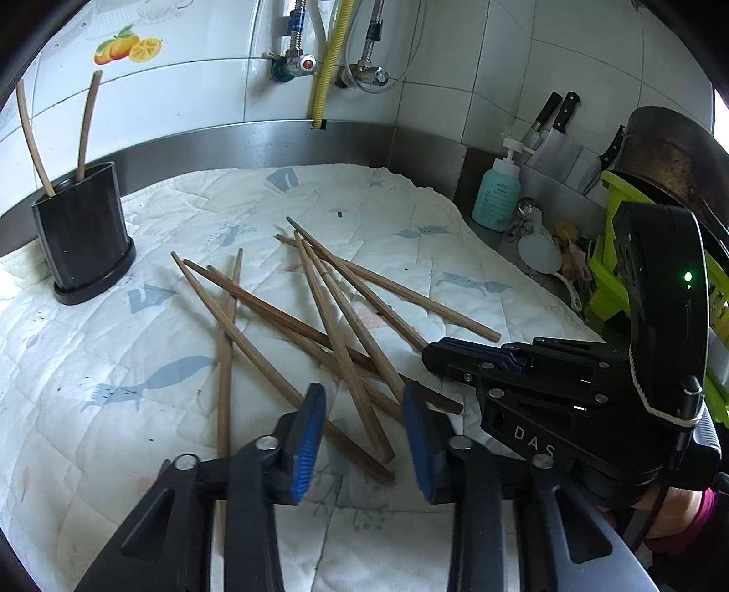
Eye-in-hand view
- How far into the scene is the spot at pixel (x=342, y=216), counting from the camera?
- About 33.1 cm.
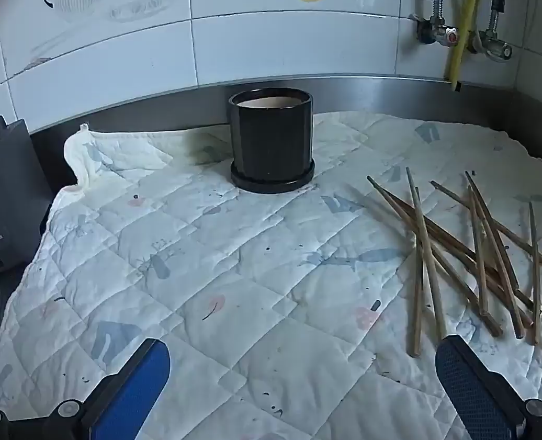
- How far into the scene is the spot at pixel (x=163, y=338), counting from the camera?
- About 23.9 cm.
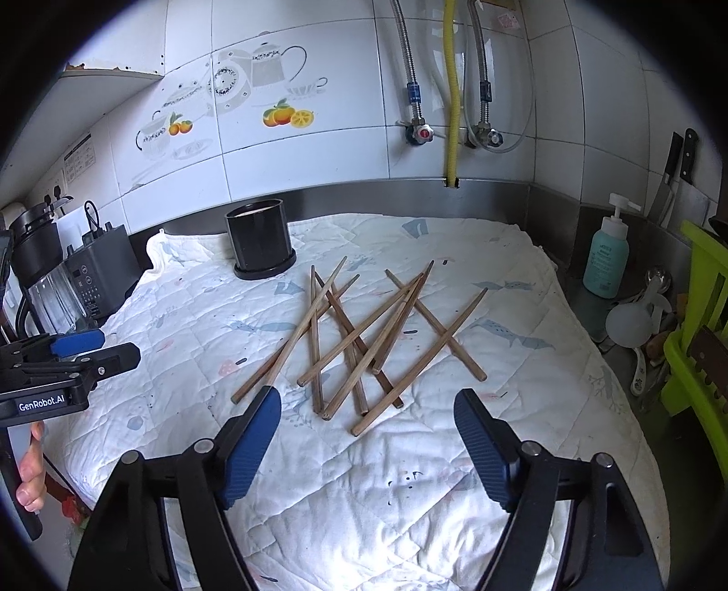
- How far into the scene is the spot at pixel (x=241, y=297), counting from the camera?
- About 38.9 cm.
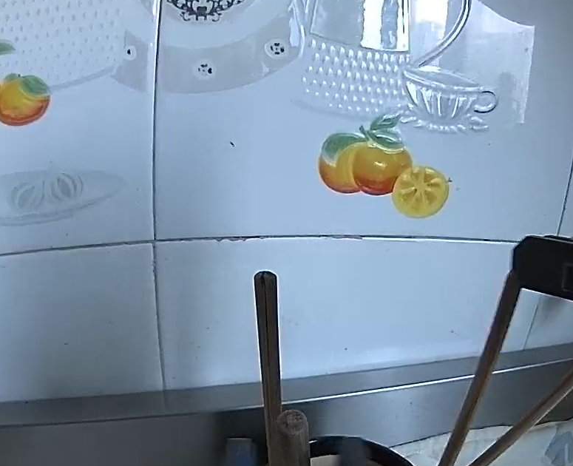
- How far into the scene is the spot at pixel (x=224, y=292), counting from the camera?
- About 29.0 cm.
